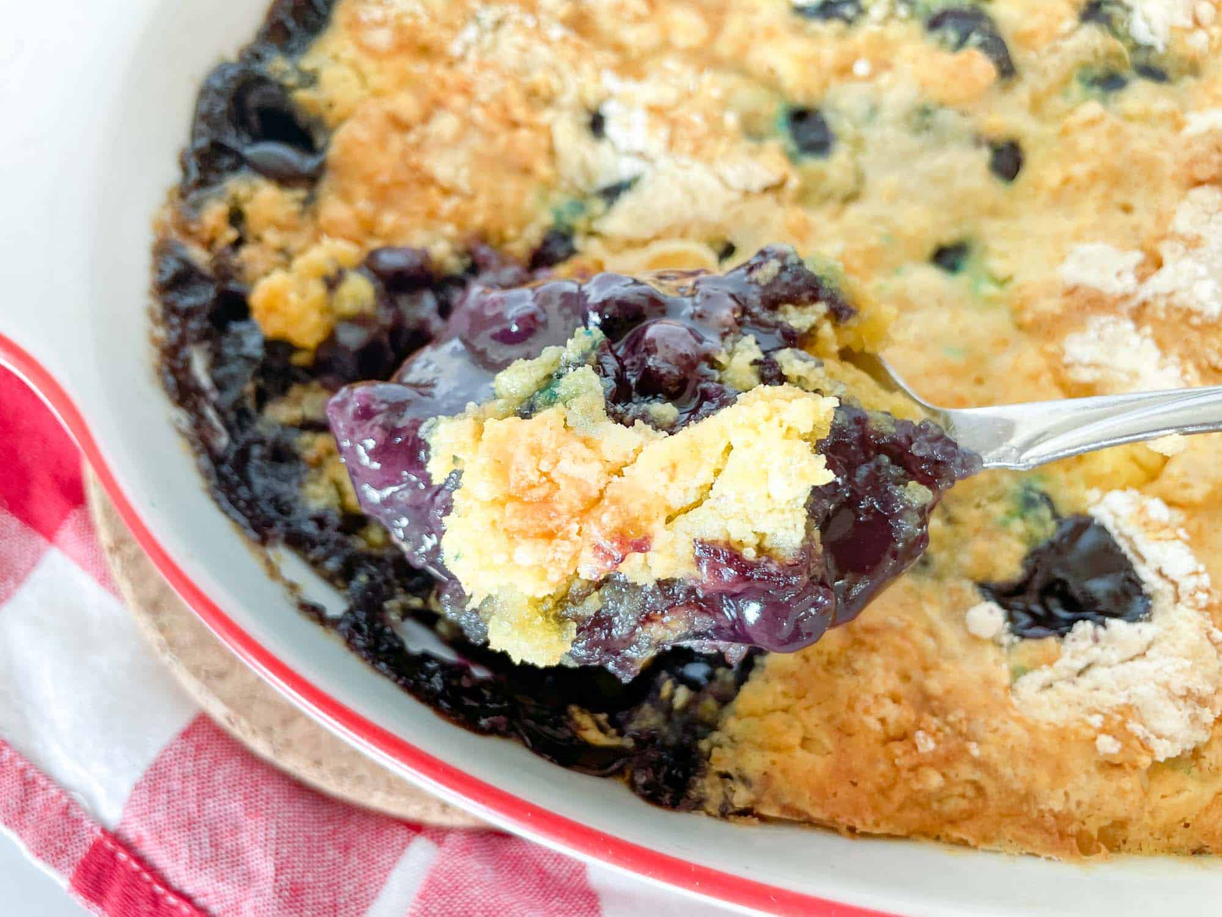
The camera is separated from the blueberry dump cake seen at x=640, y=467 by 16.8 cm.
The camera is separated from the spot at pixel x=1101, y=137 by 21.9 cm.
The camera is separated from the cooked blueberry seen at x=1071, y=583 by 20.5 cm.
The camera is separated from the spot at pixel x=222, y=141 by 22.0 cm.
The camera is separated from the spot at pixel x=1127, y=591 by 20.4 cm.
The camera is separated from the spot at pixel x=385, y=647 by 20.5 cm.
